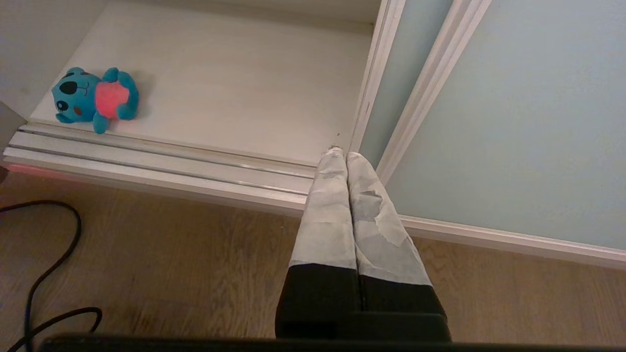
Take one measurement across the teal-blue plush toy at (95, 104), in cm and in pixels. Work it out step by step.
True size ≈ 12.1 cm
Endpoints: (95, 75), (95, 131)
Size in pixels = 131 - 75 = 56 px
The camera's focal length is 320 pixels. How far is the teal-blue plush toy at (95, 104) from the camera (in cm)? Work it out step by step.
Distance = focal length × true size / size in pixels = 320 × 12.1 / 56 = 69.1 cm
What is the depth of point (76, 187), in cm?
73.3
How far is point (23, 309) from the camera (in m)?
0.620
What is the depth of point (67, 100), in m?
0.657
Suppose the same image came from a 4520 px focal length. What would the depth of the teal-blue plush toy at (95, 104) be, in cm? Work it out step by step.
Distance = focal length × true size / size in pixels = 4520 × 12.1 / 56 = 976.6 cm
